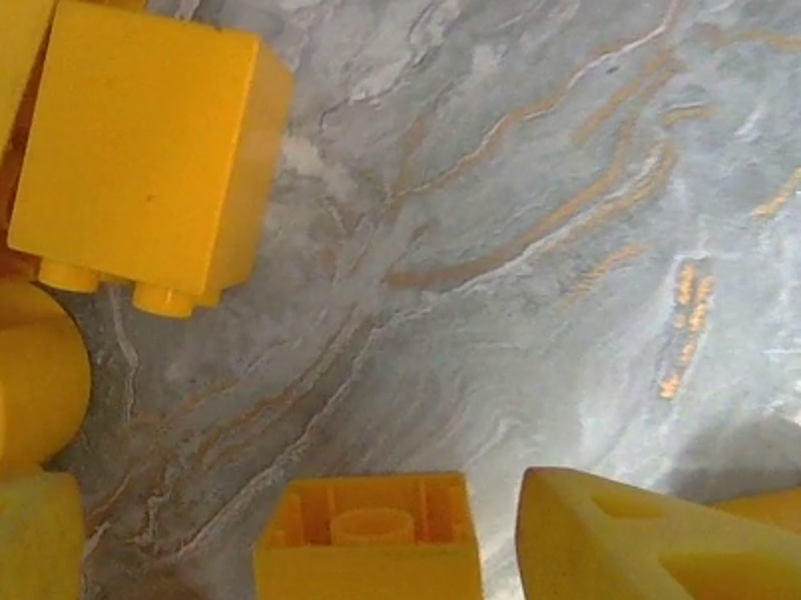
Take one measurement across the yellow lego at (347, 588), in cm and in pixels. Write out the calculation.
True size ≈ 3.1 cm
Edges: (258, 592), (481, 584)
Size in the image = sqrt((481 - 258)^2 + (592 - 584)^2) = 223 px
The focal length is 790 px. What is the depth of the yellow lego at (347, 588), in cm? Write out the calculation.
Distance = focal length * true size / size in the image = 790 * 3.1 / 223 = 11.0 cm
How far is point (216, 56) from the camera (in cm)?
11.2
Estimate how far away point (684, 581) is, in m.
0.069
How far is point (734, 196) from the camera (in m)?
0.129
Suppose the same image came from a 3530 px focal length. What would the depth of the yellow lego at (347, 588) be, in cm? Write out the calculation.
Distance = focal length * true size / size in the image = 3530 * 3.1 / 223 = 49.1 cm
